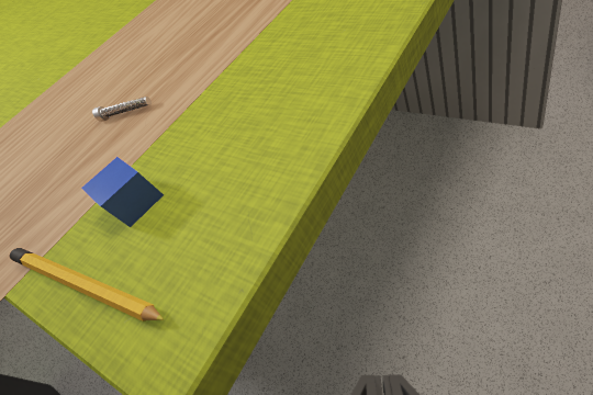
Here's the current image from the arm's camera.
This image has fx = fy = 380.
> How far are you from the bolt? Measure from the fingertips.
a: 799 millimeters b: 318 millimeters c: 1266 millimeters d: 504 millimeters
b
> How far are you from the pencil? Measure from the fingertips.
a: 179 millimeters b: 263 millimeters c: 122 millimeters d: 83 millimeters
a
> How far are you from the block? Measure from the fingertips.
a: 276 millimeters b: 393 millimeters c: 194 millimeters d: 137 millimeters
c
